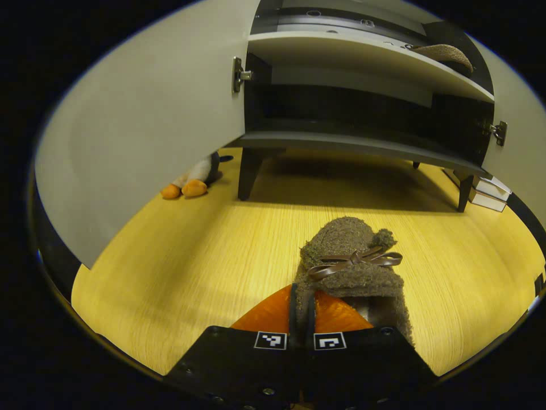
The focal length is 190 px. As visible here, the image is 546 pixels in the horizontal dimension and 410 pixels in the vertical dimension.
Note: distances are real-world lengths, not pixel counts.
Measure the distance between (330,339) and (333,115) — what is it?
0.51 m

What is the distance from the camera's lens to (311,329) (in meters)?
0.07

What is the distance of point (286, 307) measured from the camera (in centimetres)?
10.2

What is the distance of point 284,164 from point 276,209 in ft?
0.70

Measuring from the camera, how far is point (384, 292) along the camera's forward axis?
3.67 inches

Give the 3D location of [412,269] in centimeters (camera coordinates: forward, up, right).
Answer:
(18.3, -10.4, 18.8)

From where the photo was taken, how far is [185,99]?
4.90 inches

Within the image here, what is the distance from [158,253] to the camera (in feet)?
0.87

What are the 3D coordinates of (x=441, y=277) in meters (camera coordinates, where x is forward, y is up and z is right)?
(0.155, -0.121, 0.233)

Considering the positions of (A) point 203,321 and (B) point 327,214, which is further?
(B) point 327,214

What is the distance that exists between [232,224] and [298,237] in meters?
0.12

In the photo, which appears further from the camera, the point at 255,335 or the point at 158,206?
the point at 158,206

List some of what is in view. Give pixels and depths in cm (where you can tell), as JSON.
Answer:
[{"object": "wooden floor", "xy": [172, 273], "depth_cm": 22.8}, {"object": "shoe cabinet", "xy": [365, 91]}, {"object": "stuffed penguin", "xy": [195, 180], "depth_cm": 40.8}]

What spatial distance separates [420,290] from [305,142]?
29.5cm

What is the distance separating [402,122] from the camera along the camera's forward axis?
1.217ft

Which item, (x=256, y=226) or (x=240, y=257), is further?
(x=256, y=226)

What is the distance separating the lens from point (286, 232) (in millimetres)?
279

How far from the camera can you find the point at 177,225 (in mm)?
322
